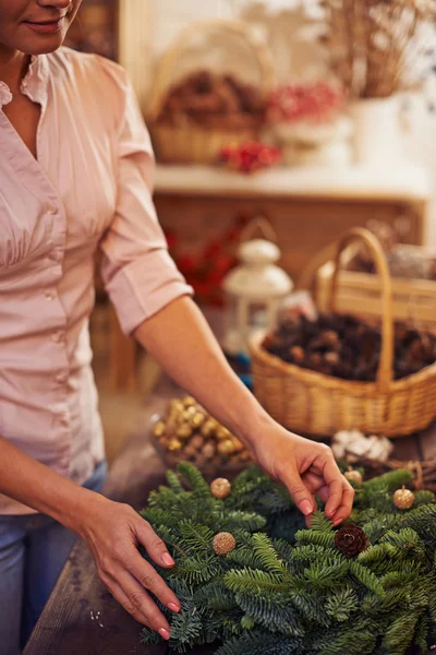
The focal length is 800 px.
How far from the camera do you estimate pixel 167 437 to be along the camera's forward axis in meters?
1.43

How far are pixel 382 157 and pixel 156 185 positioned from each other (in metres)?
0.92

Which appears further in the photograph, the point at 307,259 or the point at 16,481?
the point at 307,259

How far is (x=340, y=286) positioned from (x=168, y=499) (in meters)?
1.19

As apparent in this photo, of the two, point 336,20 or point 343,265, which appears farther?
point 336,20

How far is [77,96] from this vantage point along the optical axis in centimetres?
126

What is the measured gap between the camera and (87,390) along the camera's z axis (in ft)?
4.55

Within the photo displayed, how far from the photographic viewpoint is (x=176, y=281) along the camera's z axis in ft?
4.35

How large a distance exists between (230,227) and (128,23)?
900 mm

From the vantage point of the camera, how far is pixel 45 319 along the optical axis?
3.93 ft

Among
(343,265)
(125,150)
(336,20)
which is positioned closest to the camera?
(125,150)

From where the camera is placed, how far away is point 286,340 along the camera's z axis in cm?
173

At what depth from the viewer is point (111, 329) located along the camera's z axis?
345 cm

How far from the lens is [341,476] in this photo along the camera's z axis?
109 cm

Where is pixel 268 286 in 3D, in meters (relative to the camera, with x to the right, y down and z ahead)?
(0.13, -0.10, 2.05)

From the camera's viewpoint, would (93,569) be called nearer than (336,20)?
Yes

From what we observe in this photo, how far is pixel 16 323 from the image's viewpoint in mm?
1178

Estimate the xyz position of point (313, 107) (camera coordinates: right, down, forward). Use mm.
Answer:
(363, -836, 3041)

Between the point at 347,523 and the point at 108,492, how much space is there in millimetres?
451

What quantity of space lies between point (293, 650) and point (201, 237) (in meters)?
2.56

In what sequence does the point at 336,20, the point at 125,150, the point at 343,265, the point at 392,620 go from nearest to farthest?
the point at 392,620
the point at 125,150
the point at 343,265
the point at 336,20

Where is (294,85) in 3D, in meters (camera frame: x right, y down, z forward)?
(0.31, -0.96, 3.17)

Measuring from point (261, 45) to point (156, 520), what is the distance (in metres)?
2.64
